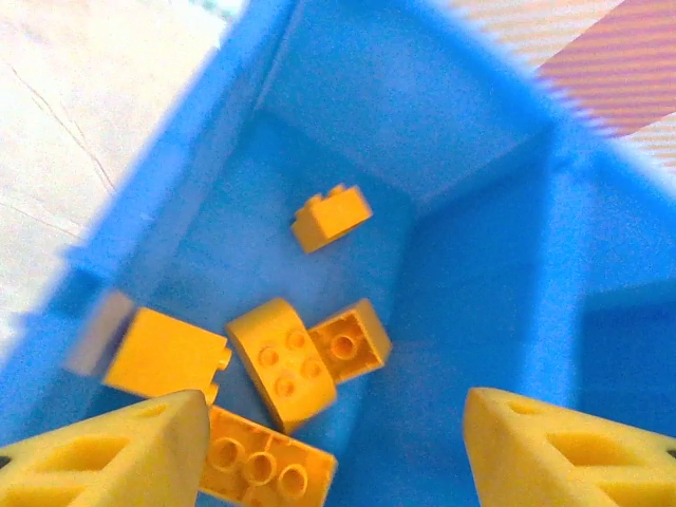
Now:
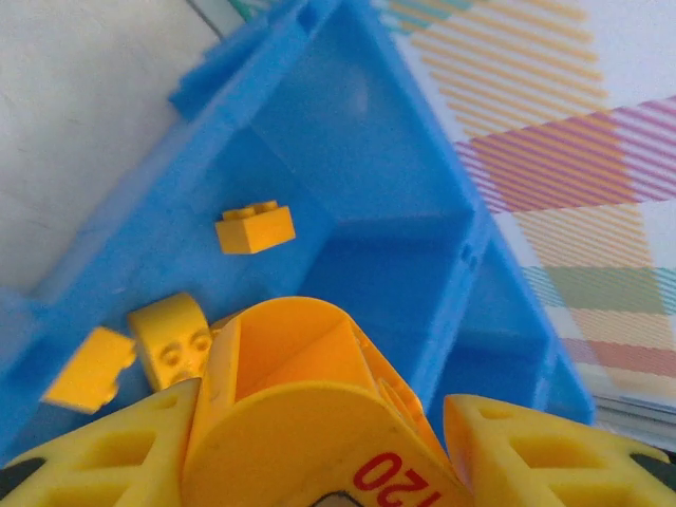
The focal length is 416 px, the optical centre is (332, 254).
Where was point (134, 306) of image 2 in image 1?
[230, 319]
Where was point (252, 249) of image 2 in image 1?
[327, 234]
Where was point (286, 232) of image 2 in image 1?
[361, 212]
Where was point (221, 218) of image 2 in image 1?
[294, 219]
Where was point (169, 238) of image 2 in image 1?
[249, 248]
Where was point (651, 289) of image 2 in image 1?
out of view
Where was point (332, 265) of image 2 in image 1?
[424, 243]
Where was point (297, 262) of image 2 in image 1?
[387, 252]
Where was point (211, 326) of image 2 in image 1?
[310, 328]
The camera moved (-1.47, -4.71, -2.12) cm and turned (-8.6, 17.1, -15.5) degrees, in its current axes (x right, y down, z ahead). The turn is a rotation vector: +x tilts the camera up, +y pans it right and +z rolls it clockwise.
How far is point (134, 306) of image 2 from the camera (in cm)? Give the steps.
In image 1: (230, 319)
Lens distortion: small
With the camera's turn undone = (230, 319) rotated by (8.6, -17.1, 15.5) degrees = (79, 209)
Shift in y = 209 - 306 = -97 px
Pixels from centre = 209 - 254 = -45 px
Depth = (focal length · move down - pixels from centre · move ahead) / shift = (416 · (-4.71) - (-45) · (-2.12)) / (-97) = (-1959.36 - 95.4) / (-97) = -2054.76 / (-97) = 21.2 cm
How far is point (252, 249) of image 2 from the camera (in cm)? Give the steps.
In image 1: (327, 234)
Lens distortion: small
With the camera's turn undone = (327, 234) rotated by (8.6, -17.1, 15.5) degrees = (213, 150)
Shift in y = 150 - 249 = -99 px
Pixels from centre = 150 - 254 = -104 px
Depth = (focal length · move down - pixels from centre · move ahead) / shift = (416 · (-4.71) - (-104) · (-2.12)) / (-99) = (-1959.36 - 220.48) / (-99) = -2179.84 / (-99) = 22.0 cm
